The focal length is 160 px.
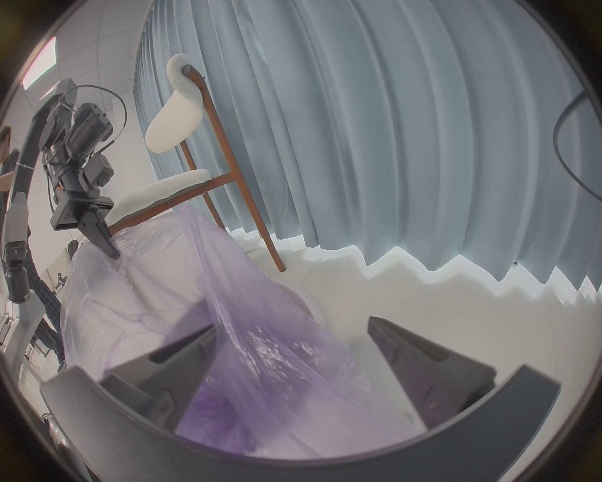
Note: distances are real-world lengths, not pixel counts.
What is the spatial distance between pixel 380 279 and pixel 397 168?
32.6cm

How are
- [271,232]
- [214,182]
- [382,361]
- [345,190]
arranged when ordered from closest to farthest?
[382,361] < [214,182] < [345,190] < [271,232]

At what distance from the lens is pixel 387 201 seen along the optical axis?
42.3 cm

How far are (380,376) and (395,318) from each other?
5.74 inches

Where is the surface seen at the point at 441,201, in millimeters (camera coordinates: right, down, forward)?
(316, -90, 286)

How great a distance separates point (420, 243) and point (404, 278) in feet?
0.368

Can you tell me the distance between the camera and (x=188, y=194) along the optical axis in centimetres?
39.7

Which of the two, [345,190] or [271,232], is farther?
[271,232]

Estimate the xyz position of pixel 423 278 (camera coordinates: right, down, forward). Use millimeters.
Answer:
(359, 108, 398)

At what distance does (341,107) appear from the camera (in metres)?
0.291

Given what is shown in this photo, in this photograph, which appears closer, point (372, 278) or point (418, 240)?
point (418, 240)

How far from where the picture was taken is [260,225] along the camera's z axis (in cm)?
53.7

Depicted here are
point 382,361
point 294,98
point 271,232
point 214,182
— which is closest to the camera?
point 382,361

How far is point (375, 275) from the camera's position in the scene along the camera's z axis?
479 mm

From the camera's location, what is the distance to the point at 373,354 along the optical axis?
28.6 centimetres

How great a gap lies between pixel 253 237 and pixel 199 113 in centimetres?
73.5

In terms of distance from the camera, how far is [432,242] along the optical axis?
0.352 meters

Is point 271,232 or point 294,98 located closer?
point 294,98

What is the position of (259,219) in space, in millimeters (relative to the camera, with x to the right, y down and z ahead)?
(-137, -74, 525)

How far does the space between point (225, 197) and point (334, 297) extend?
900 mm

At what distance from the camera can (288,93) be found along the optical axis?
36.1 centimetres

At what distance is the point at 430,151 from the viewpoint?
262 millimetres

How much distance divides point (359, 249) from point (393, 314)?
268mm
